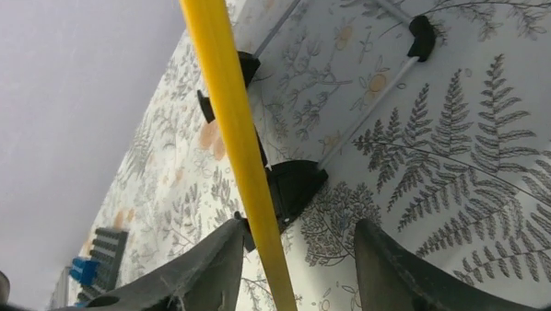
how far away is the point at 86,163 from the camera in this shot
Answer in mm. about 695 mm
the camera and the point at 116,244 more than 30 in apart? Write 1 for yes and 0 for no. 0
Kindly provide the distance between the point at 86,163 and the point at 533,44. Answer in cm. about 68.6 cm
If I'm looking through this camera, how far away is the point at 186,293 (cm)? about 7.8 cm
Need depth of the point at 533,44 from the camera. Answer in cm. about 16.3 cm
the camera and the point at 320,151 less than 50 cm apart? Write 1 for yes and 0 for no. 1
